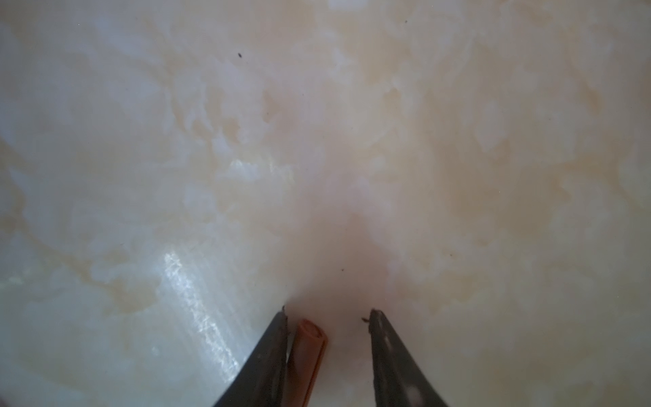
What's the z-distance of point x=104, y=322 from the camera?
9.3 cm
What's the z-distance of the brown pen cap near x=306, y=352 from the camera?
9.4 cm
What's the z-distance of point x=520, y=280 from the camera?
10.5 cm
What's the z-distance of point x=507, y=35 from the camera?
10.2 cm
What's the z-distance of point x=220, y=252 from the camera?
9.5 cm
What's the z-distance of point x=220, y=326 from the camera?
9.6 cm
